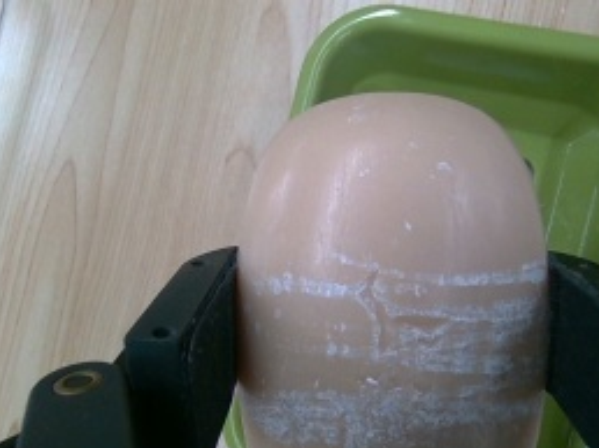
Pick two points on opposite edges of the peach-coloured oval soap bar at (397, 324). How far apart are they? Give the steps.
Actual size ≈ 5.0 cm
Edges: (242, 324), (544, 324)
Apparent size = 544 - 242 = 302 px
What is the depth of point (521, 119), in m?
0.14
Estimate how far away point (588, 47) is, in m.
0.12
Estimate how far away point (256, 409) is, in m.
0.08
